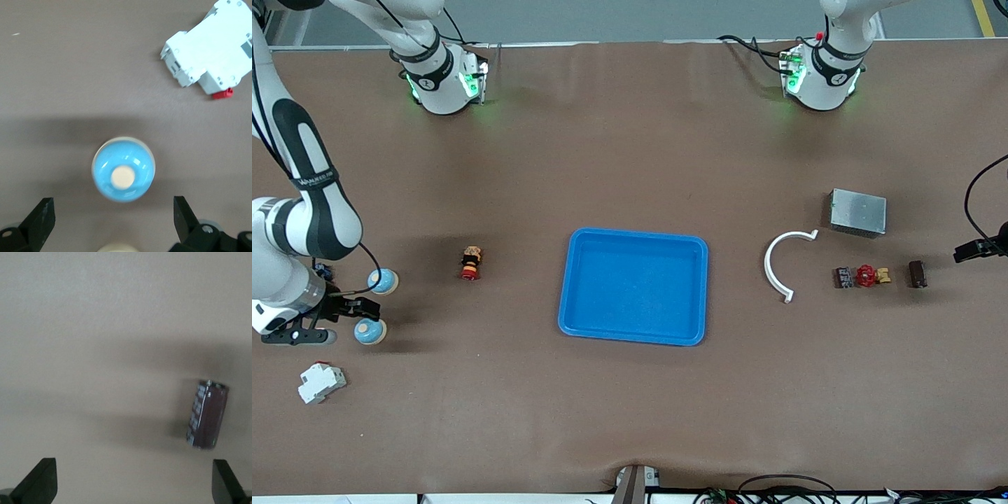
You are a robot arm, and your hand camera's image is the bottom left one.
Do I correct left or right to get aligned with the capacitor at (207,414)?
Right
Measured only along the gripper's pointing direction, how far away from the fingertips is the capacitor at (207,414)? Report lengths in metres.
0.085 metres
